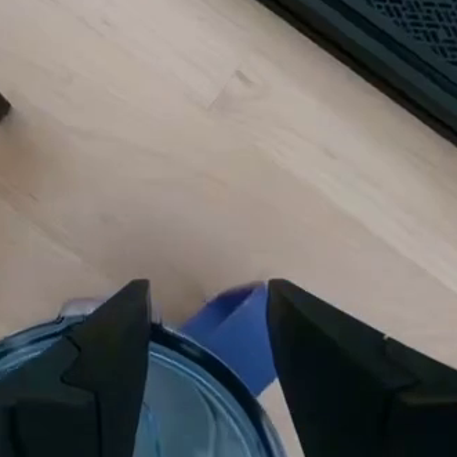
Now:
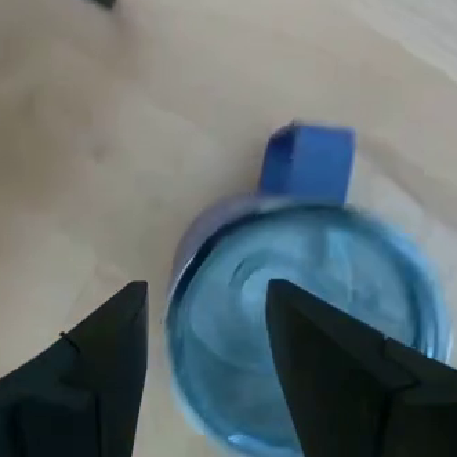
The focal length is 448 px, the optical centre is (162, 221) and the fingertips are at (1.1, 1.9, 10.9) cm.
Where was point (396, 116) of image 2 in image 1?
[307, 260]
